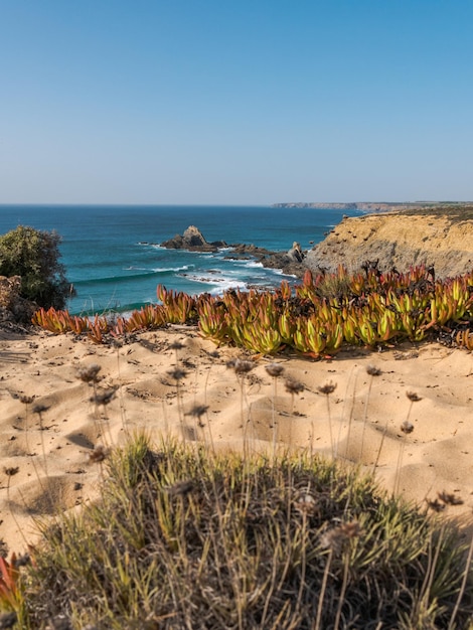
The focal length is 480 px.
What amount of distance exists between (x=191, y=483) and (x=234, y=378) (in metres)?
3.52

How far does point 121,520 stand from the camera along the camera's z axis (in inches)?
91.2

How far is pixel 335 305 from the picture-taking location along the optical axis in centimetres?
695

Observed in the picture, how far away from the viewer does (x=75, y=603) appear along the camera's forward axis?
76.0 inches

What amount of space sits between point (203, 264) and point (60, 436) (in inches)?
1813

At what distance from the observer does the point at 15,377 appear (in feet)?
19.3

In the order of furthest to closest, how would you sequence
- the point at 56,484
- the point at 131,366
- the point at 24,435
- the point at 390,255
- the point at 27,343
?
1. the point at 390,255
2. the point at 27,343
3. the point at 131,366
4. the point at 24,435
5. the point at 56,484

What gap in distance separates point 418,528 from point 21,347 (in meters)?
6.51

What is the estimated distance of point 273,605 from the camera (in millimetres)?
1884

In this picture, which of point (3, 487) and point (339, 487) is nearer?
point (339, 487)

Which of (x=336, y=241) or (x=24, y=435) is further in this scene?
(x=336, y=241)

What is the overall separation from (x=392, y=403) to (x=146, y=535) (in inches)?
129

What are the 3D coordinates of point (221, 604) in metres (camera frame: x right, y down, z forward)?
(-0.05, 1.08, 1.80)

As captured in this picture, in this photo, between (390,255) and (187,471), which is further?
(390,255)

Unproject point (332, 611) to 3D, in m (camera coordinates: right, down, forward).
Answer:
(0.38, 1.18, 1.92)

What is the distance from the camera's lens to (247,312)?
6.89 m

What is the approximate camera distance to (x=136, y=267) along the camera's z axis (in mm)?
48875

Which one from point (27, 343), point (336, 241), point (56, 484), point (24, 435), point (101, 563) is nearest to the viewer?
point (101, 563)

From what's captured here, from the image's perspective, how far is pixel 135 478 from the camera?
2596 millimetres

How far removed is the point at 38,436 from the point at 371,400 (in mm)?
3258

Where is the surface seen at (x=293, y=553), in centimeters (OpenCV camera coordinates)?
(24, 100, 201)

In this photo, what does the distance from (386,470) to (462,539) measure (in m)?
0.84

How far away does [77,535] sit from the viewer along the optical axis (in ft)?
7.55
